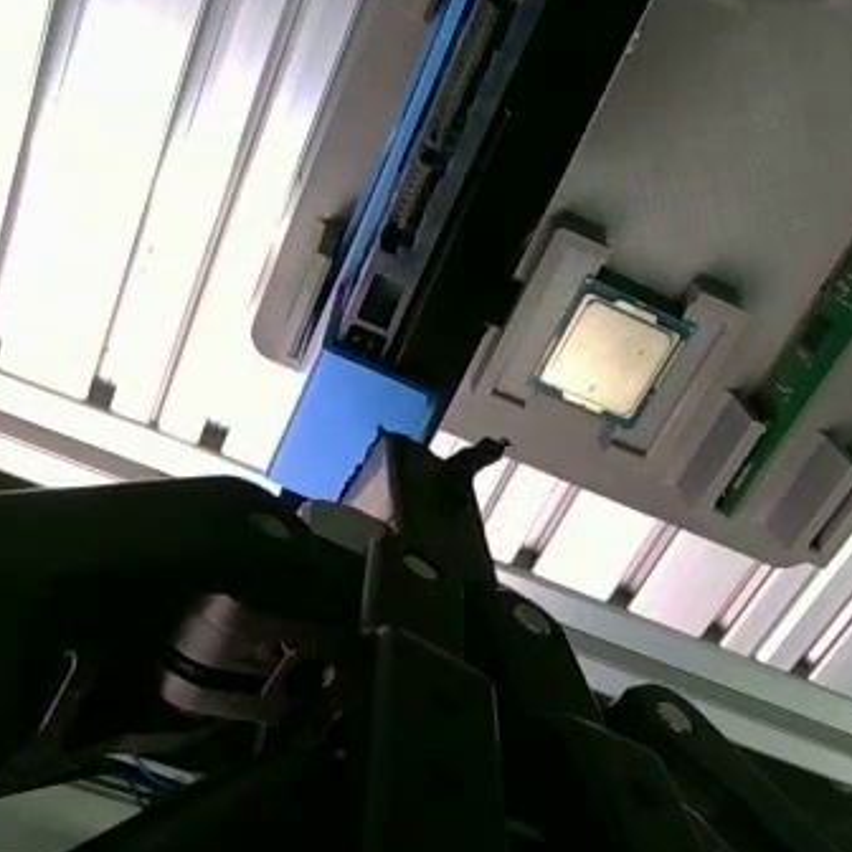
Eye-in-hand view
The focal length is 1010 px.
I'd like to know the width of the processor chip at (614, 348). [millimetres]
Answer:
33
